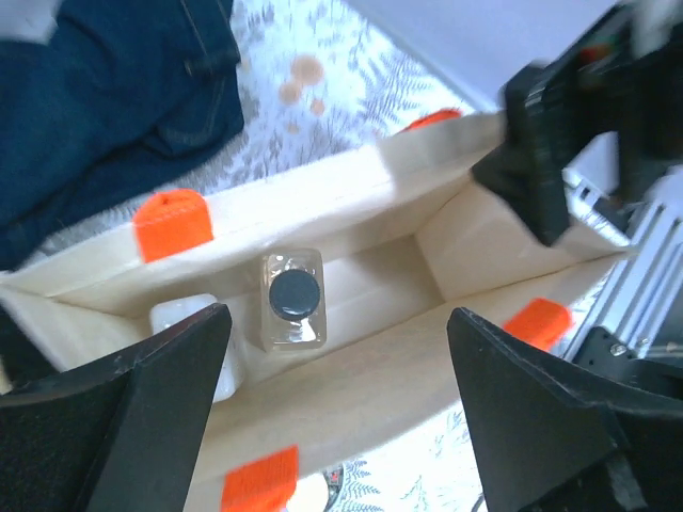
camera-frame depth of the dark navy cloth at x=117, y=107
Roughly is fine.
I'd estimate 0.40 m.
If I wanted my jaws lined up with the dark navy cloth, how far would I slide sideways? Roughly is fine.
It comes to 0.22 m left.
